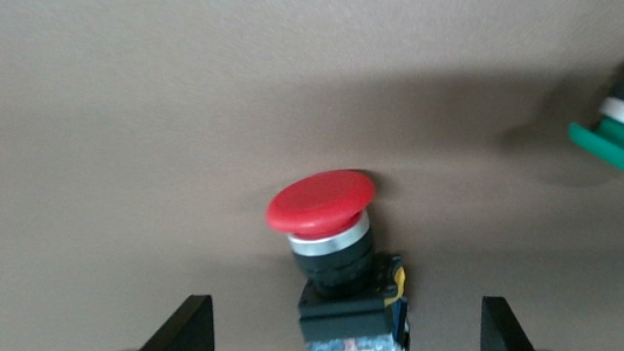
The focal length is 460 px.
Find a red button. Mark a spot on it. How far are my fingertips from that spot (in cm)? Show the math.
Where the fingertips would meet: pixel (348, 306), depth ~ 16.4 cm
Red button: pixel (320, 206), depth ~ 15.4 cm
Forward = object depth - fingertip depth = 15.4 - 16.4 = -1.0 cm
Right of the fingertips ~ -0.9 cm
Down from the fingertips ~ -3.8 cm
Straight-line distance = sqrt(forward**2 + right**2 + down**2) = sqrt((-1.0)**2 + (-0.9)**2 + (-3.8)**2) = 4.0 cm
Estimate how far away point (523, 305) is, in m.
0.179
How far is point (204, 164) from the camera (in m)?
0.181
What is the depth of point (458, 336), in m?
0.186
